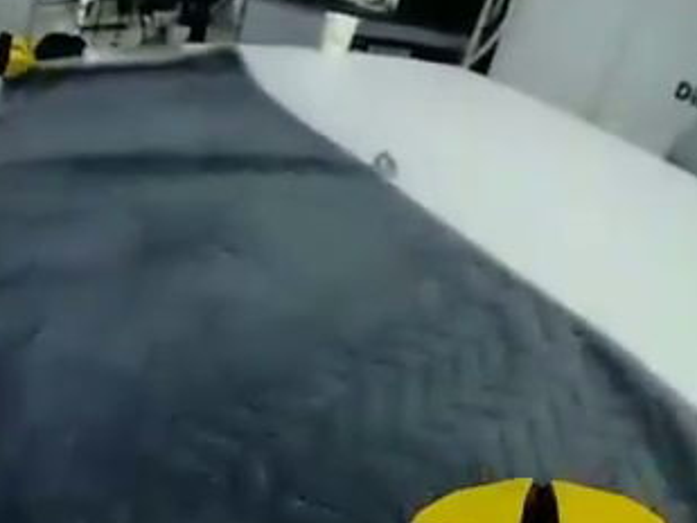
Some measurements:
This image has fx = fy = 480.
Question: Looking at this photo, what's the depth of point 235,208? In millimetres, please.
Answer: The camera is 298 millimetres from point 235,208.

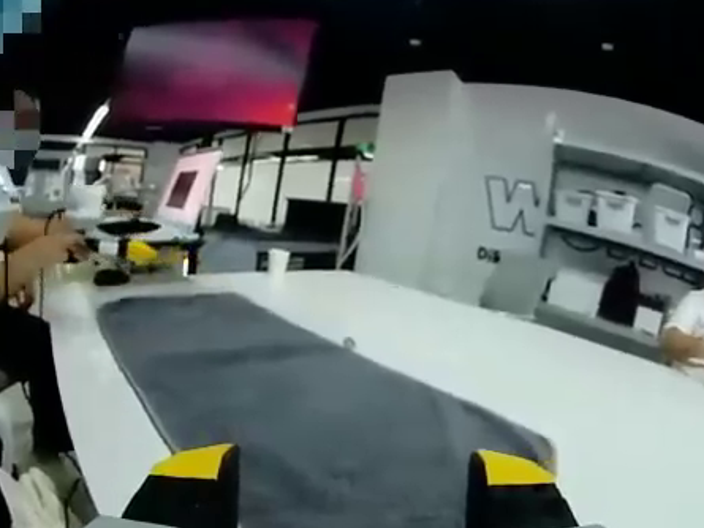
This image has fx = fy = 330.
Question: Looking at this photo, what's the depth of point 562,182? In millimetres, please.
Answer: The camera is 2272 millimetres from point 562,182.

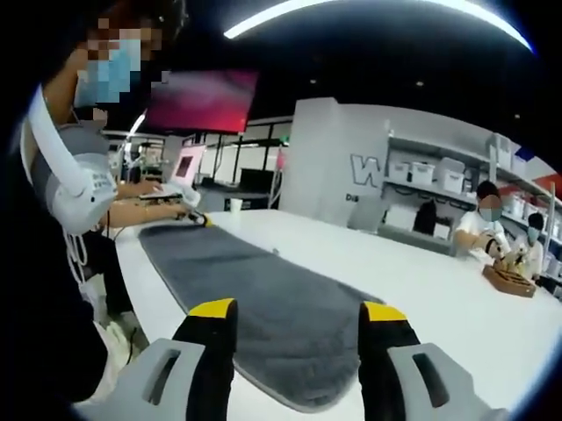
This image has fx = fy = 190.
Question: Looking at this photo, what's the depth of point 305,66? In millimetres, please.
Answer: The camera is 1861 millimetres from point 305,66.

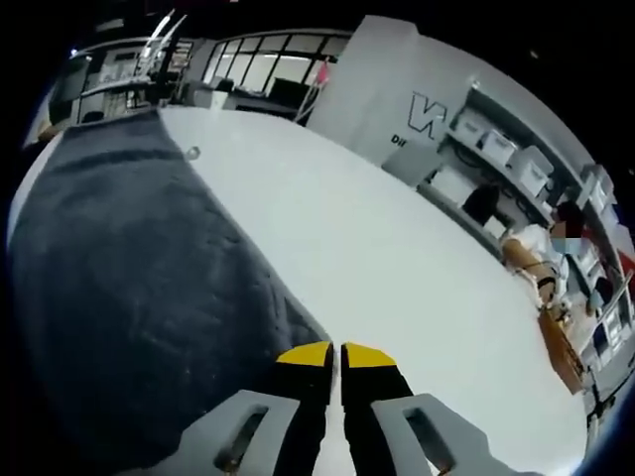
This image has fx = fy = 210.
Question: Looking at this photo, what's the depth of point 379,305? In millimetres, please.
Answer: The camera is 195 millimetres from point 379,305.

